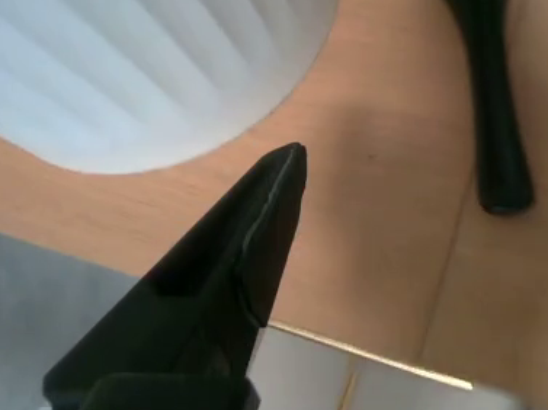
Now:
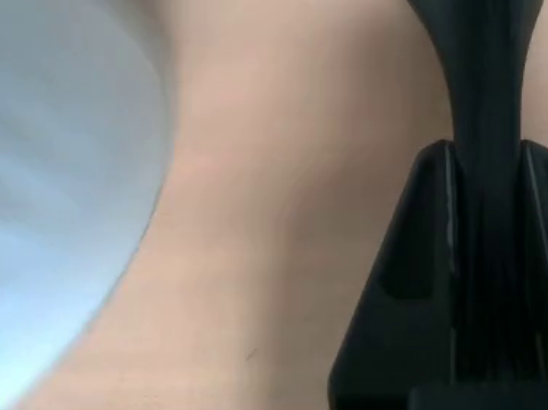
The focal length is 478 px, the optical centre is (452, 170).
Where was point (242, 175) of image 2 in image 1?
[369, 51]
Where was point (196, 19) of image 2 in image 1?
out of view
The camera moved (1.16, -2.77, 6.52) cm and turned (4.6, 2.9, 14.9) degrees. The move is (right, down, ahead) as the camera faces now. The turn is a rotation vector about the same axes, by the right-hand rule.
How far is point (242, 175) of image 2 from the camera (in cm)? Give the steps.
In image 1: (369, 51)
Lens distortion: small
Without the rotation = (369, 51) rotated by (-4.6, -2.9, -14.9) degrees = (323, 118)
Disparity in x = 323 − 242 = 81 px
Pixels from centre = 323 − 452 = -129 px
Depth = (focal length × move right − pixels from centre × move ahead) / disparity = (478 × 1.16 − (-129) × 6.52) / 81 = (554.48 − (-841.08)) / 81 = 1395.56 / 81 = 17.2 cm
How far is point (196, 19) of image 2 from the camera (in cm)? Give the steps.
In image 1: out of view, so can't triangulate
Estimated depth ≈ 18.8 cm
